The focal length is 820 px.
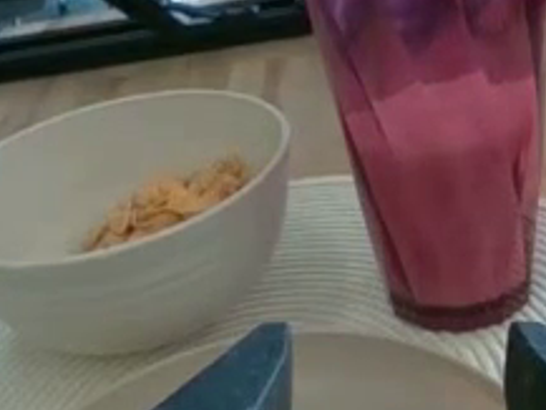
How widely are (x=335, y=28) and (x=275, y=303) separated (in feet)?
0.454

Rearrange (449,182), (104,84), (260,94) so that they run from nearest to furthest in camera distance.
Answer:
(449,182) < (260,94) < (104,84)

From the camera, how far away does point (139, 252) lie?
28.3 centimetres

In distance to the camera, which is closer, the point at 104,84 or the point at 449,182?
the point at 449,182

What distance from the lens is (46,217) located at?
1.305ft

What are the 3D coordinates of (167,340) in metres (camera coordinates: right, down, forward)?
(-0.041, 0.053, 0.325)

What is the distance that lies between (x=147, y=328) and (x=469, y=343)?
4.83 inches

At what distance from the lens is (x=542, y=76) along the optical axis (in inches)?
11.01

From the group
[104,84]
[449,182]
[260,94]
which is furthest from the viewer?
[104,84]

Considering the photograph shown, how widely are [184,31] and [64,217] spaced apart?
0.341m

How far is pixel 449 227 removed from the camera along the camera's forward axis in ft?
0.964

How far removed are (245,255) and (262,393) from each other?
0.234 metres

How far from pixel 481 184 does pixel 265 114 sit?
11.6 cm

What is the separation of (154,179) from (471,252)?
0.577ft

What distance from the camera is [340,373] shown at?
0.299 m

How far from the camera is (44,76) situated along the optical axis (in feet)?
2.398

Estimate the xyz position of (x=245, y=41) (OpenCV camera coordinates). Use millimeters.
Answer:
(-22, -140, 712)

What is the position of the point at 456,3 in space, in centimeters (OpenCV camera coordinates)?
(5.6, -6.1, 24.7)

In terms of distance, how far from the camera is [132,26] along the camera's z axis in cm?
73.5

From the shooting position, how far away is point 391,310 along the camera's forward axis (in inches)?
13.32

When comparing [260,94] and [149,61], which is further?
[149,61]

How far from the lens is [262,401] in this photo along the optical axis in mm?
81
